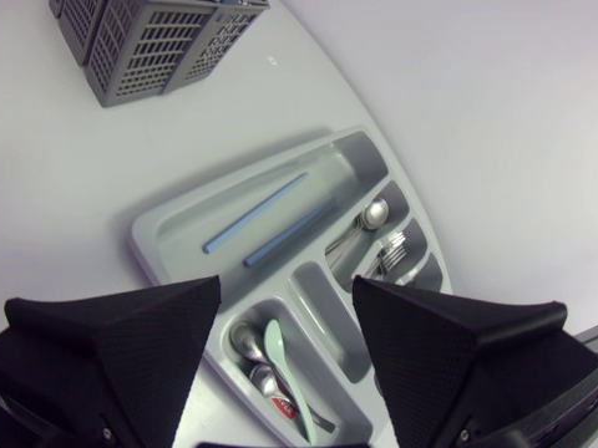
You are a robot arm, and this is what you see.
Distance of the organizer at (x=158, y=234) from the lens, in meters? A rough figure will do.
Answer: 0.17 meters
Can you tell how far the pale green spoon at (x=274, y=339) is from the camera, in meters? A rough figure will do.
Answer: 0.21 meters
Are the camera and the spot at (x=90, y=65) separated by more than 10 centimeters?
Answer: yes
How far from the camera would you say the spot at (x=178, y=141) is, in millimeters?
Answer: 239 millimeters
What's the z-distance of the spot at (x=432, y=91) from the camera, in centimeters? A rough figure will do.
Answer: 54 centimeters
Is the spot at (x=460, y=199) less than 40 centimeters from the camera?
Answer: no
